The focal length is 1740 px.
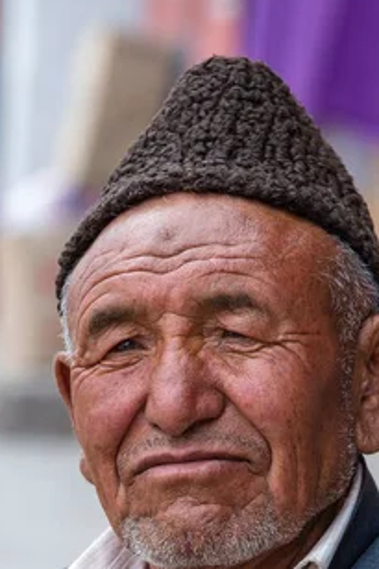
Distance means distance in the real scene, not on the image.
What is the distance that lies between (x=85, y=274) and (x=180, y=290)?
15 centimetres

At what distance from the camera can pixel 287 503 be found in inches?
68.5

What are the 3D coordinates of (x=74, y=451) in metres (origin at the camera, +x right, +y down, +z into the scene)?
(-0.54, 0.78, 8.12)

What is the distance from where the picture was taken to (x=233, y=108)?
71.3 inches

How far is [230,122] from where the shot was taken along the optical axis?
1801 millimetres

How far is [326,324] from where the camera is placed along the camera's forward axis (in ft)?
5.82

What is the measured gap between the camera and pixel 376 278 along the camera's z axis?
185 cm

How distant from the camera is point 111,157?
321 inches

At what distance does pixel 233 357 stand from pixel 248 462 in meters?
0.11

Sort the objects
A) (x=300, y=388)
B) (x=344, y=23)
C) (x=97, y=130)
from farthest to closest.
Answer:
(x=97, y=130) > (x=344, y=23) > (x=300, y=388)

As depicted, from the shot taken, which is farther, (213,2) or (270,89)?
(213,2)

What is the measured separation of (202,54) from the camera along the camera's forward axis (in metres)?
8.33

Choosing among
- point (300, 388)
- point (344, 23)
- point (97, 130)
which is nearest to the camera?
point (300, 388)

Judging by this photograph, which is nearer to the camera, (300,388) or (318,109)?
(300,388)

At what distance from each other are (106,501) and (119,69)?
656 centimetres

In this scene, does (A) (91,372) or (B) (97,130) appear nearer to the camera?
(A) (91,372)

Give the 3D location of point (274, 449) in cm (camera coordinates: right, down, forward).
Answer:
(8, 16, 173)

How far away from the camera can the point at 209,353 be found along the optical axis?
1755mm

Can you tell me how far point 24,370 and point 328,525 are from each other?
697cm

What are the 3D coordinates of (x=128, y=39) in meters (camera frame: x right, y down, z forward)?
(-0.29, -1.15, 8.28)

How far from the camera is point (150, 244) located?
178 centimetres

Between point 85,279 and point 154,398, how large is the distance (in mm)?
178

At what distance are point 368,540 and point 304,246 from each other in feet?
1.01
